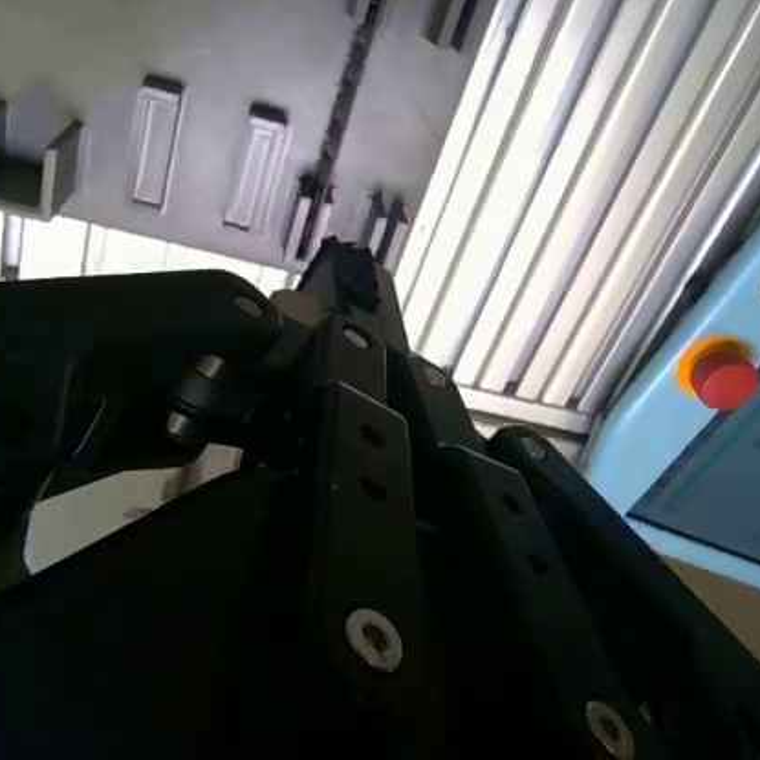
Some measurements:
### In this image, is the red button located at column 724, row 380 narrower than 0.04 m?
yes

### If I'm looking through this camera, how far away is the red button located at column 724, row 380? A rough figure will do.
35 cm

